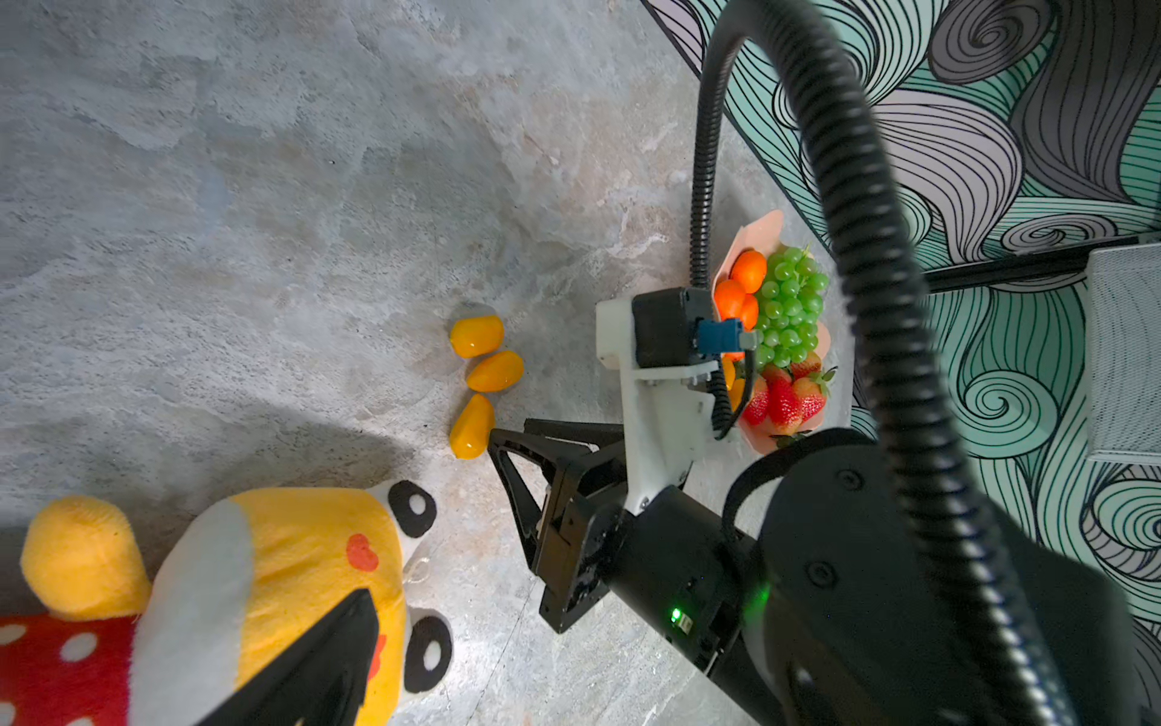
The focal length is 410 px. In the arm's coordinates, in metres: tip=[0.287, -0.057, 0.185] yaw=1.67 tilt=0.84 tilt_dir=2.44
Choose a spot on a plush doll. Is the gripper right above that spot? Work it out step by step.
Plush doll: at (135, 651)
Going straight down, the gripper lands at: (394, 503)
Offset right in the image ≈ -0.086 m
Offset up in the image ≈ -0.032 m
Image right, in the arm's axes = (cos(yaw), sin(yaw)) = (cos(1.67), sin(1.67)) = (-0.099, 0.995)
Image up, in the arm's axes = (-sin(yaw), cos(yaw)) = (-0.995, -0.099)
Move = offset right × image right + offset up × image up = -0.086 × (-0.099, 0.995) + (-0.032) × (-0.995, -0.099) = (0.040, -0.082) m
Target = tip + move = (0.287, -0.057) + (0.040, -0.082) = (0.327, -0.139) m
Distance to move = √(0.040² + (-0.082)²) = 0.091 m
Lined up (within 0.02 m)? 0.091 ≥ 0.02, so no
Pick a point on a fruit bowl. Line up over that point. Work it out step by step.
Fruit bowl: at (759, 233)
Going straight down, the gripper lands at: (394, 503)
Offset right in the image ≈ 0.362 m
Offset up in the image ≈ 0.217 m
Image right, in the arm's axes = (cos(yaw), sin(yaw)) = (cos(1.67), sin(1.67)) = (-0.099, 0.995)
Image up, in the arm's axes = (-sin(yaw), cos(yaw)) = (-0.995, -0.099)
Move = offset right × image right + offset up × image up = 0.362 × (-0.099, 0.995) + 0.217 × (-0.995, -0.099) = (-0.252, 0.339) m
Target = tip + move = (0.287, -0.057) + (-0.252, 0.339) = (0.035, 0.282) m
Distance to move = √((-0.252)² + 0.339²) = 0.422 m
Lined up already (within 0.02 m)? 0.422 ≥ 0.02, so no
